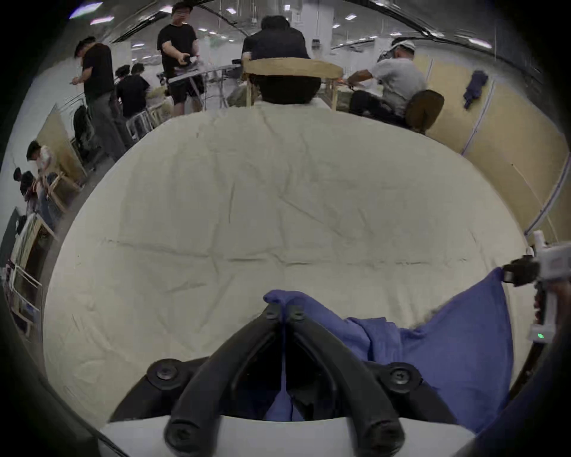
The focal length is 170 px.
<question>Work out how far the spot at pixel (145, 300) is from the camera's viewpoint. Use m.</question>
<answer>About 0.154 m.</answer>
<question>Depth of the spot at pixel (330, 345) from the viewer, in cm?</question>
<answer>About 6.4 cm from the camera.</answer>
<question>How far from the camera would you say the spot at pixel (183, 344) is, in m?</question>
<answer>Close to 0.132 m.</answer>
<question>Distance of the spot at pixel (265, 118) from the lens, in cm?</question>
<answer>Estimated at 49.2 cm.</answer>
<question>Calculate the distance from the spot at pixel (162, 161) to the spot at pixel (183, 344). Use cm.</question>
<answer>Roughly 41.0 cm.</answer>
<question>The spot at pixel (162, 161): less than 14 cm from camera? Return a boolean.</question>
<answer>False</answer>
